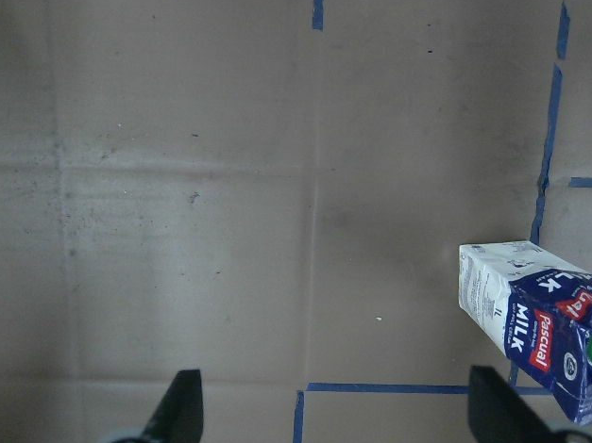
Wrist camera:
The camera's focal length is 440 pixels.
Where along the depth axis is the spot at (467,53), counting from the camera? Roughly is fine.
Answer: 42cm
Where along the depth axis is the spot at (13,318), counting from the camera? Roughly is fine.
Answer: 46cm
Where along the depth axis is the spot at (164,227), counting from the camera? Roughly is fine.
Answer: 45cm
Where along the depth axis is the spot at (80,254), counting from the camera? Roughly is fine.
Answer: 45cm
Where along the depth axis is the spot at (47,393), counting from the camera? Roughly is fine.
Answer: 48cm
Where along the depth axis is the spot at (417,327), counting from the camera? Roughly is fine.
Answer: 47cm
